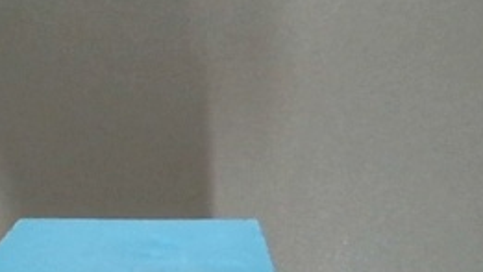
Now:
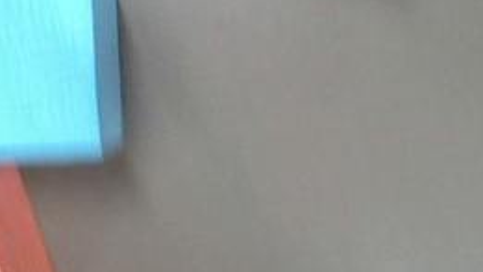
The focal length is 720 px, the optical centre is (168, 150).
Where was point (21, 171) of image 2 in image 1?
out of view
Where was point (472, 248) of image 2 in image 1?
out of view
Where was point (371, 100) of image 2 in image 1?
out of view
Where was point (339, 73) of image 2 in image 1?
out of view
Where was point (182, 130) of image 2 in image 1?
out of view
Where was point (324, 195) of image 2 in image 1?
out of view
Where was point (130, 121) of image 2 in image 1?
out of view
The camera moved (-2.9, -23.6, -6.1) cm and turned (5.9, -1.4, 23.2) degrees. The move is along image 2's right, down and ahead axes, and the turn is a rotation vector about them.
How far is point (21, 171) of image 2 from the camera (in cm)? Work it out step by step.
Match in image 1: out of view, so can't triangulate
Depth ≈ 27.9 cm
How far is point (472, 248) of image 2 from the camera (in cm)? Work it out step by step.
Match in image 1: out of view, so can't triangulate
Depth ≈ 27.4 cm
